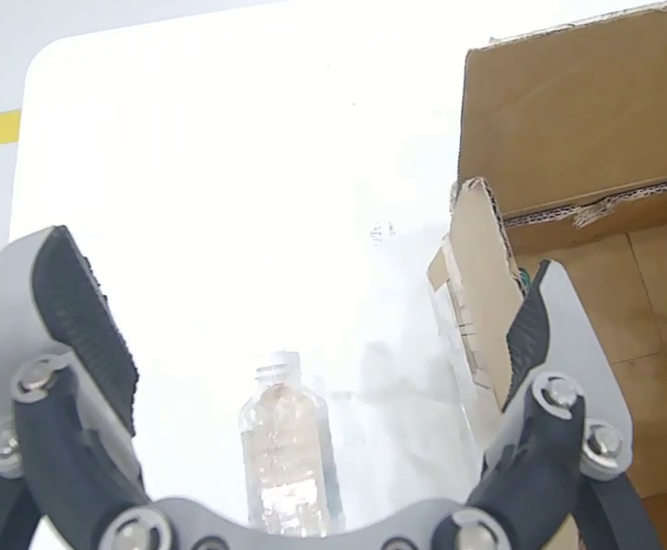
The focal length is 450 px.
Compute the depth of the spot at 383,388 in camera coordinates. In metres, please. No need to be exact. I'd say 0.42 meters.
Distance of the spot at 532,175 from the lens? In metres, please. No need to be exact. 0.24 meters.
How far back from the lens is the spot at 213,448? In metres, please. No need to be exact. Its depth is about 0.42 meters.
Straight-line distance, the spot at 101,161 to the spot at 532,175? In metres, please. No need to be exact. Looks like 0.44 meters.
What's the distance from my viewpoint to the spot at 638,211? In metres, please. No need to be exact. 0.32 meters, roughly.
What depth does the camera see the spot at 101,161 at? In metres, please. No need to be exact. Close to 0.48 meters.
